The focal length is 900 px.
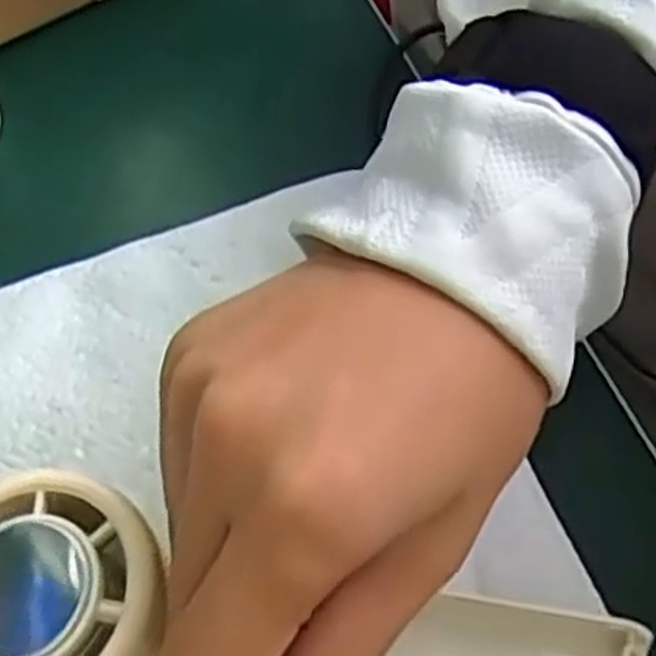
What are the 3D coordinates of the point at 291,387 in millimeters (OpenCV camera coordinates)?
(-7, 11, 184)

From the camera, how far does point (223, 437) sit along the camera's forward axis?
0.594 ft

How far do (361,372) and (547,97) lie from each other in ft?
0.269

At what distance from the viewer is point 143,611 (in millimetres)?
207

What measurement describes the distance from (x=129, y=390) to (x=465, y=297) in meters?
0.132

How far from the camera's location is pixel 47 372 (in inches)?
11.54

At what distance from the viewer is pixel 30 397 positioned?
28.9 centimetres

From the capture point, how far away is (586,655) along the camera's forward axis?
22.1 cm

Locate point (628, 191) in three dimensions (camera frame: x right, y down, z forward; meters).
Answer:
(0.073, -0.033, 0.215)

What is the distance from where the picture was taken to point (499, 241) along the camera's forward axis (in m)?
0.200

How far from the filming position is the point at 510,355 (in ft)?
0.651

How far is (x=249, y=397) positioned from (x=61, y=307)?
0.142 meters

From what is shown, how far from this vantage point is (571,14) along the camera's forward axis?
0.716ft

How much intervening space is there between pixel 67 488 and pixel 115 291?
0.100m

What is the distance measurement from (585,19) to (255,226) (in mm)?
136

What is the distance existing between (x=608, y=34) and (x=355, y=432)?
0.119 metres

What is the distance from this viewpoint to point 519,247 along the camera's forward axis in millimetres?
200

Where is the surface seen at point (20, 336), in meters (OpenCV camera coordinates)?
(-0.099, 0.002, 0.298)
